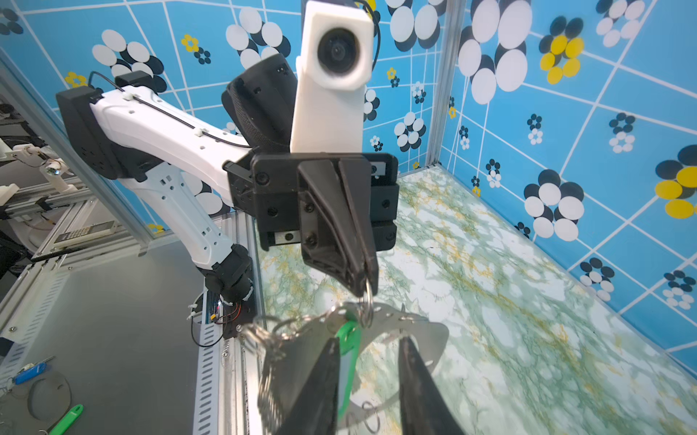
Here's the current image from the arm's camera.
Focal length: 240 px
**Depth estimate for the spot at (x=134, y=90), please.**
The spot at (x=134, y=90) sits about 30.5 cm away.

**How far is the spot at (x=165, y=120) from me, looking through this camera?**
Looks like 29.4 cm.

**Does the gap between the lens and the spot at (x=85, y=331) exceed 90 cm?**
No

**From where this photo was taken, how far away is the spot at (x=407, y=235)?**
Roughly 71.9 cm from the viewpoint.

**How much distance separates the camera from the spot at (x=481, y=399)?**
Approximately 43.5 cm.

